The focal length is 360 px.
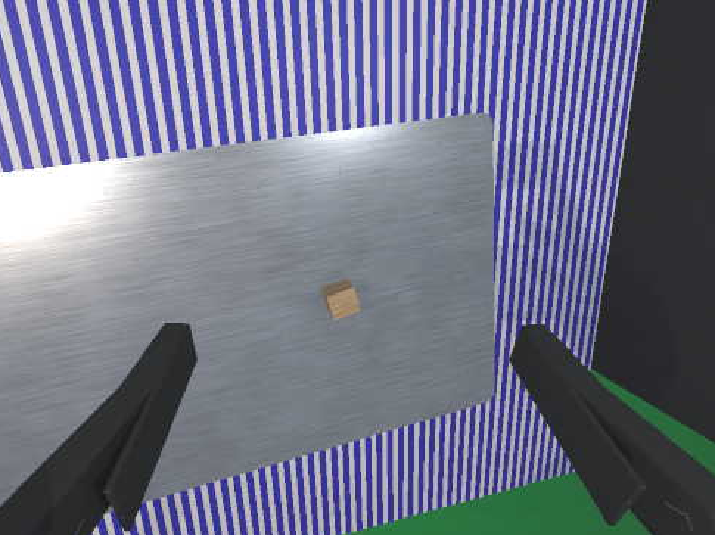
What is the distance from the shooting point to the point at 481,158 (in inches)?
12.36

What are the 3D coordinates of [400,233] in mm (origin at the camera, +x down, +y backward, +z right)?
(-30, -311, 34)

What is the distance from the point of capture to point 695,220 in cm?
51.5

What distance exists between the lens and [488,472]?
0.430m

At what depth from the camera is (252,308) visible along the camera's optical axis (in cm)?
28.9

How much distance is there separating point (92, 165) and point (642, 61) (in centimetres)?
70.9

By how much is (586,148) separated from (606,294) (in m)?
0.400

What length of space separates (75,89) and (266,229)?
0.505 feet

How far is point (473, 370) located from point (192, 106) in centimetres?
34.8

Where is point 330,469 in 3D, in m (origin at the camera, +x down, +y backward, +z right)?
(0.197, -0.362, -0.029)

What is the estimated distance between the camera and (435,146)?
298mm

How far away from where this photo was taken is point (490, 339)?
37.4cm

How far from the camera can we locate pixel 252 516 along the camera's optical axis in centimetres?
35.0

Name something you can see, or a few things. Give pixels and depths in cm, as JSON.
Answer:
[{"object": "block", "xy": [341, 299], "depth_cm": 28.7}]

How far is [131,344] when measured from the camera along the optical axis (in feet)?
0.877
